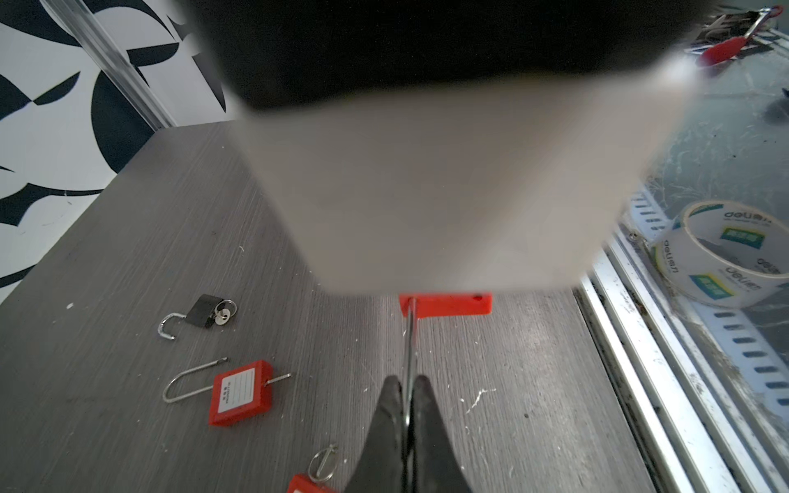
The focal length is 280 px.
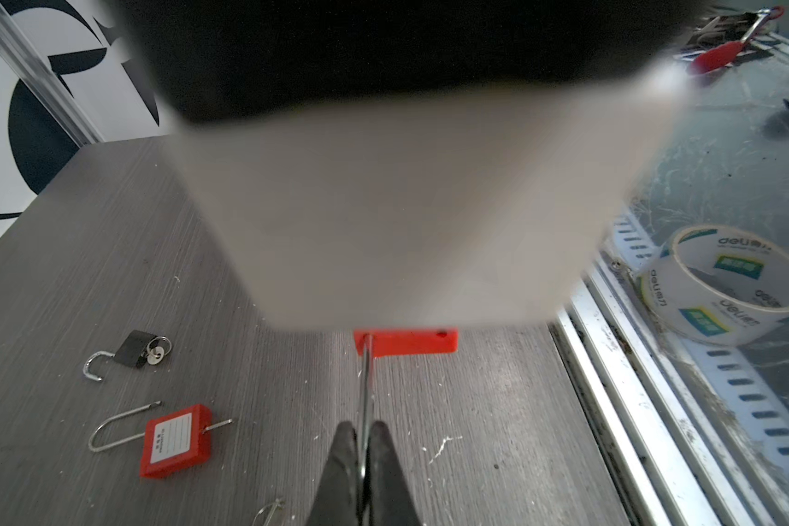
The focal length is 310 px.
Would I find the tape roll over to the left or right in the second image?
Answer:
right
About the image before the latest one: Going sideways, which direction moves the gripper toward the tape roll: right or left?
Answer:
right
